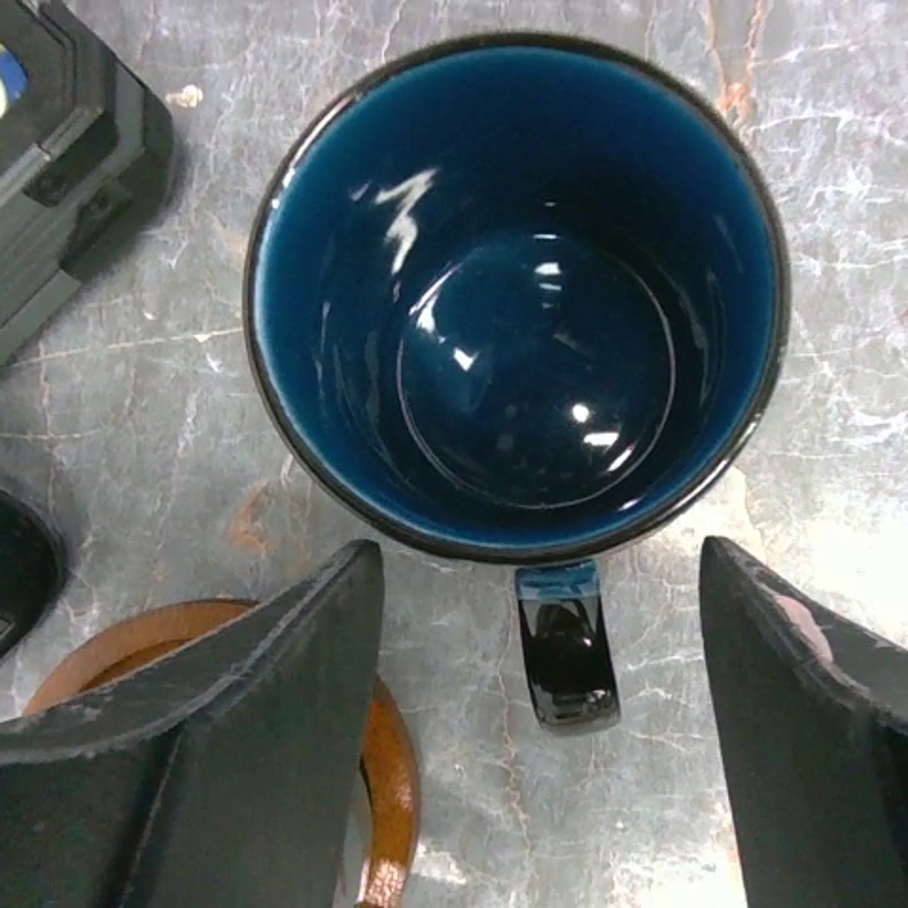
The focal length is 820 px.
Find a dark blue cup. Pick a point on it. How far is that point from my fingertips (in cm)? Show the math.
Where the fingertips would meet: pixel (537, 560), depth ≈ 14.9 cm
Dark blue cup: pixel (515, 273), depth ≈ 19.0 cm
Ahead = object depth - fingertip depth = 19.0 - 14.9 = 4.1 cm
Right of the fingertips ≈ -0.6 cm
Down from the fingertips ≈ -6.1 cm
Straight-line distance = √(ahead² + right² + down²) = √(4.1² + (-0.6)² + (-6.1)²) = 7.4 cm
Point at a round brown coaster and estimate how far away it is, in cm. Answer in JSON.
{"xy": [142, 638], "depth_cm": 21.3}
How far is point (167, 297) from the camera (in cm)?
23.1
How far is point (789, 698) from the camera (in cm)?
9.4
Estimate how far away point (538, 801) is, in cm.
21.8
